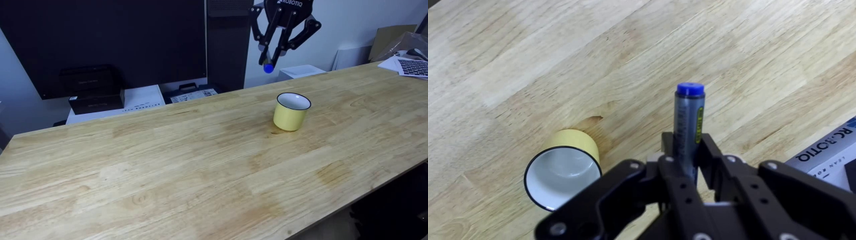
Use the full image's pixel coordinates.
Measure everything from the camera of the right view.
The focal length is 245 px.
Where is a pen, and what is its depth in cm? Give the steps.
Position in the image: (689, 113)
Opposite edges: (673, 132), (701, 134)
Apparent size = √((701 - 673)² + (134 - 132)²) = 28 px
Physical size ≈ 1.8 cm
Depth = focal length × physical size / apparent size = 245 × 1.8 / 28 = 15.8 cm
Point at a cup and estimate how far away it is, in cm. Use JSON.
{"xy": [579, 141], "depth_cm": 33.0}
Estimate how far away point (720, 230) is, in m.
0.083
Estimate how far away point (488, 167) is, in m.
0.377
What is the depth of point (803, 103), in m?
0.445
